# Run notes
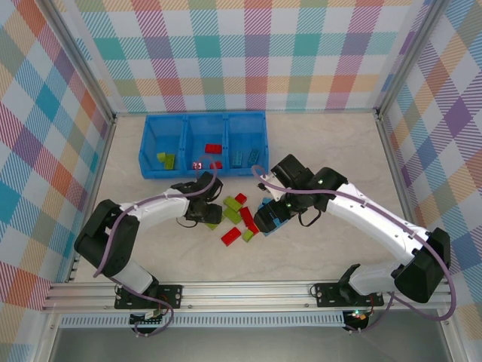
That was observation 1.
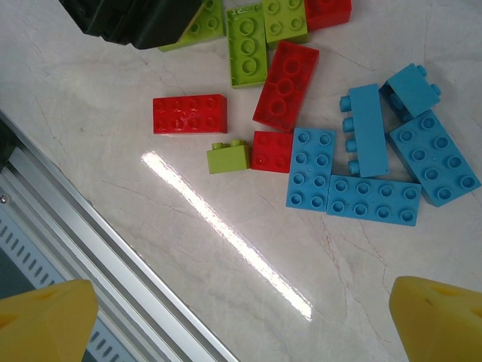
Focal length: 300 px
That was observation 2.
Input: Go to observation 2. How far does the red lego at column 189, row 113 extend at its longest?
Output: 67 mm.
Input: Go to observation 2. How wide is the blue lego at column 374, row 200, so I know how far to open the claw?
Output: 31 mm.
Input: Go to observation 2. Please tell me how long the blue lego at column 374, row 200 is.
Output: 63 mm.
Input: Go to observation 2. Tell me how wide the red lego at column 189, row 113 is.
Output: 31 mm.
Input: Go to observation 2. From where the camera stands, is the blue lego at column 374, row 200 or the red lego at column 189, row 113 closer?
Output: The blue lego.
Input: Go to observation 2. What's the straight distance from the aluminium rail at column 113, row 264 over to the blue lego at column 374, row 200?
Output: 259 mm.
